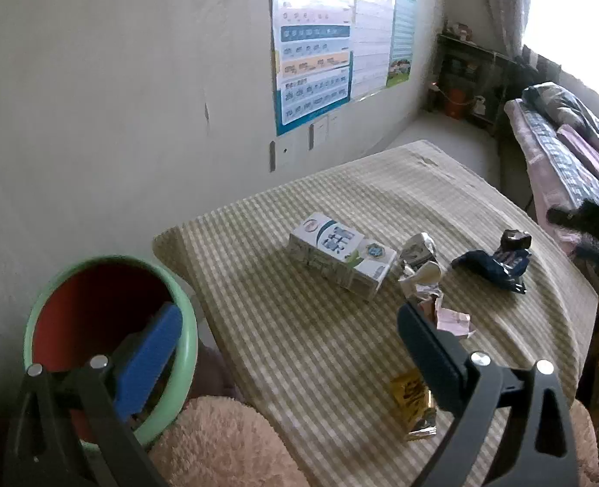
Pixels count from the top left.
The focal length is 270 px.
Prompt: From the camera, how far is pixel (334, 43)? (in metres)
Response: 0.618 metres.

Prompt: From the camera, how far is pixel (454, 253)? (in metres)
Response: 0.322 metres.

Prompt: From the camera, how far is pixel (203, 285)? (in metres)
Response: 0.287 metres.

